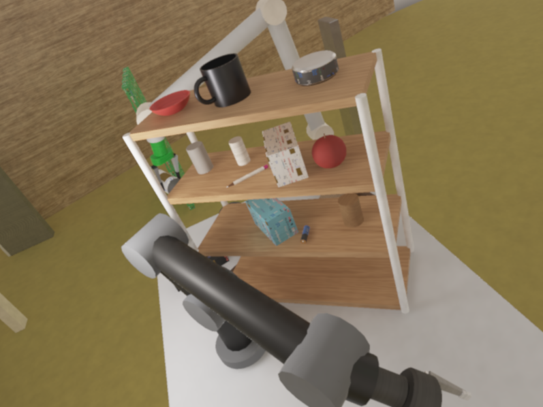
How far is the cylinder at (351, 209) to the mug at (223, 81)? (Unit: cm) No need to be exact. Number only.
Answer: 39
The pen at (249, 175) is how far from the camera? (Unit: cm) No need to be exact. Number only.
Answer: 91
distance from camera to the bowl at (169, 102)? (Unit: cm) No need to be exact. Number only.
Answer: 91
Work out how far the cylinder at (351, 209) is from the camera's viewpoint. (Unit: cm) No need to be exact. Number only.
Answer: 91
At what distance from the camera does the mug at (223, 81) appear? (Unit: cm) No need to be exact. Number only.
Answer: 77
How far into the scene is the surface at (295, 288), counting from the camera? (Unit: cm) No need to be exact. Number only.
Answer: 109
